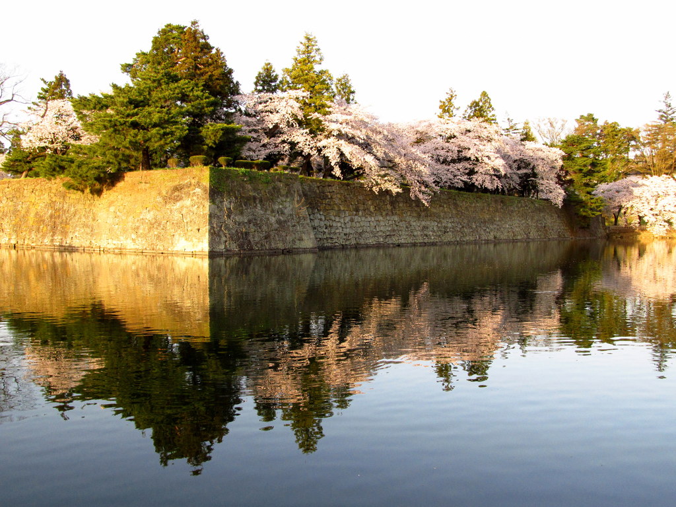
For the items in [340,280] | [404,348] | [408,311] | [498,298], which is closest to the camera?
[404,348]

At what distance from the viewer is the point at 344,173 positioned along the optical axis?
102 ft

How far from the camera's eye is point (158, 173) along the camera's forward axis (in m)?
22.2

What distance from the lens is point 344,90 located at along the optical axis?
35969 millimetres

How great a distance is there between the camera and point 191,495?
10.4 feet

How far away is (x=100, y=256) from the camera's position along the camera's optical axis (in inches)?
825

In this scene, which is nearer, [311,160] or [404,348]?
[404,348]

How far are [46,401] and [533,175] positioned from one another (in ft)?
147

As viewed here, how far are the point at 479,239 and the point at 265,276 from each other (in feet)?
86.7

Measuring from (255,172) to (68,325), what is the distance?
1562 cm

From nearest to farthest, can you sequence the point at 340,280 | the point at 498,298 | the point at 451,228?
the point at 498,298
the point at 340,280
the point at 451,228

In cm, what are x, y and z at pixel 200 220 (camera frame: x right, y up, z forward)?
(-490, 119, 2061)

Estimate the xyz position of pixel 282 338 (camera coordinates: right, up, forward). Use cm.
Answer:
(-69, -105, 718)

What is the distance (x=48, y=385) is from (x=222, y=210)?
1621 cm

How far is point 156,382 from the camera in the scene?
5168 mm

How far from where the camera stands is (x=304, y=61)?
93.3 feet

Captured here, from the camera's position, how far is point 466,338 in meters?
7.27

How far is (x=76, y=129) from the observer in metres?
28.2

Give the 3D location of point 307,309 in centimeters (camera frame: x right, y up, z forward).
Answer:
(-48, -91, 934)

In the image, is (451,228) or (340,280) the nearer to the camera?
(340,280)

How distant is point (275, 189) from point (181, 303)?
46.7ft

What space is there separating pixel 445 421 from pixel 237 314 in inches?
199

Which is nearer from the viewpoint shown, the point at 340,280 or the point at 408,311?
the point at 408,311
